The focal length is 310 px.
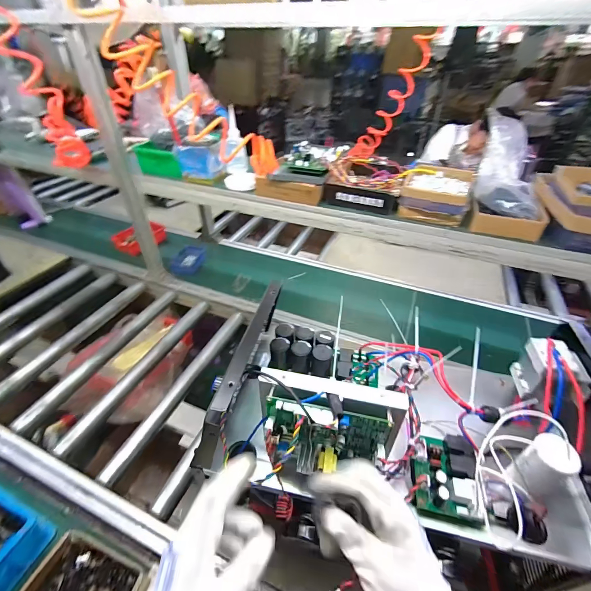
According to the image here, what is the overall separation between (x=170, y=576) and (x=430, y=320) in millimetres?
1038

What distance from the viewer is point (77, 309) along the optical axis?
3.931 feet

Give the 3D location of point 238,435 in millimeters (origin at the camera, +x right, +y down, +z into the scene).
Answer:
(-93, 226, 504)

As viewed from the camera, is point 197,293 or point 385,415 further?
point 197,293

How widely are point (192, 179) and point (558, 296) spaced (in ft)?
4.46

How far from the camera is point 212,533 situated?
0.25 metres

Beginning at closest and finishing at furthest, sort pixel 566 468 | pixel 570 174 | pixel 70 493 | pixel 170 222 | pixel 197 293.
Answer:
pixel 566 468 → pixel 70 493 → pixel 570 174 → pixel 197 293 → pixel 170 222

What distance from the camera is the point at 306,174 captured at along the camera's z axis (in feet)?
2.62

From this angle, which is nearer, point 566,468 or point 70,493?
point 566,468

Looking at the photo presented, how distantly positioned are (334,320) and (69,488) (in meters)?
0.93

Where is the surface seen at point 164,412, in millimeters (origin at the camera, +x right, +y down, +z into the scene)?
(-344, 308, 821)

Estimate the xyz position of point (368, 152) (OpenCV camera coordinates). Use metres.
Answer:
(0.377, -0.742, 1.621)

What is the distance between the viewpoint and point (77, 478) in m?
0.69

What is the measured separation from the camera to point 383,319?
1.20m

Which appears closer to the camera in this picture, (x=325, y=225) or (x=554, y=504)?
(x=554, y=504)

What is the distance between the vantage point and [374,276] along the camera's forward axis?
1238mm

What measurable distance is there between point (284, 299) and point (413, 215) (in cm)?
65.5

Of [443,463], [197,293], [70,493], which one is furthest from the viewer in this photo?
[197,293]

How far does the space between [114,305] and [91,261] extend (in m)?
0.38

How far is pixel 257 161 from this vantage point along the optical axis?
837mm

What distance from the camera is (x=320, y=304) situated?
127.4 centimetres

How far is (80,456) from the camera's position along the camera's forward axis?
110.9 centimetres

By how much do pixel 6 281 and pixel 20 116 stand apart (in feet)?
2.60
